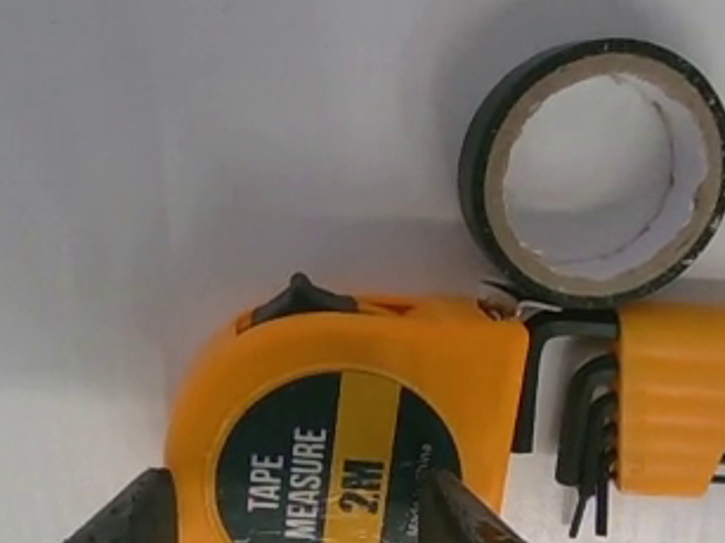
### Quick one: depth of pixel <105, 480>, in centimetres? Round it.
17

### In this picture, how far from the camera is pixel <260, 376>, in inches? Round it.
5

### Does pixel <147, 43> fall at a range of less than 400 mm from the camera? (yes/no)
Yes.

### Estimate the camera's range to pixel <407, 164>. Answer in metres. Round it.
0.16

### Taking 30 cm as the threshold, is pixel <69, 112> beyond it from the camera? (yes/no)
No.

